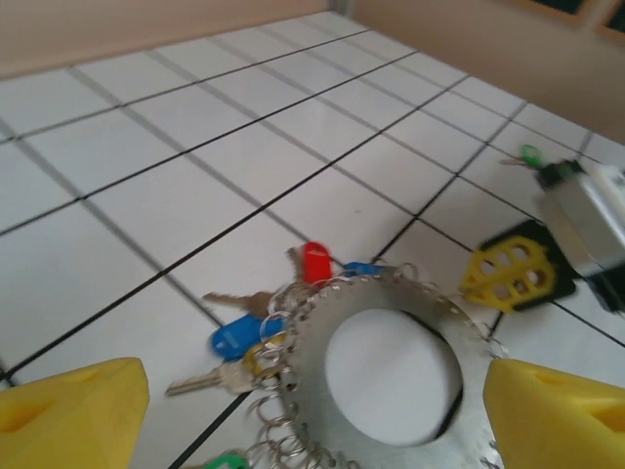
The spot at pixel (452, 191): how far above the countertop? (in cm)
0.0 cm
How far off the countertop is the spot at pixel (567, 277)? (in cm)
7.6 cm
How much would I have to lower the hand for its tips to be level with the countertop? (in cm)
13.5 cm
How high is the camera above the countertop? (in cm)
22.5 cm
